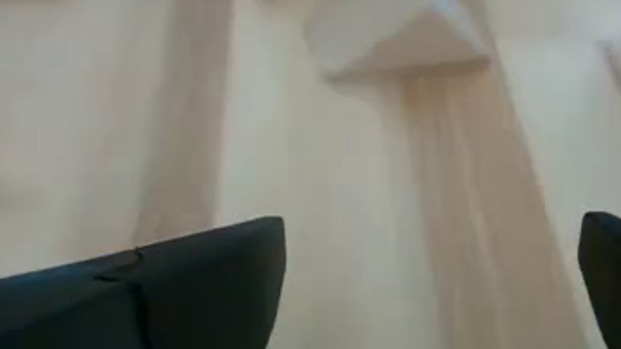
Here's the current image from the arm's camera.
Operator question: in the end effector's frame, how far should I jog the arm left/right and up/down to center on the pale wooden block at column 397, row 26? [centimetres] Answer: Go 0.4 centimetres left and 2.4 centimetres up.
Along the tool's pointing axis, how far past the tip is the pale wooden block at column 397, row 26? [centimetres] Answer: Around 9.9 centimetres forward.
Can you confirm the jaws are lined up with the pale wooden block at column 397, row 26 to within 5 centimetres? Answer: yes
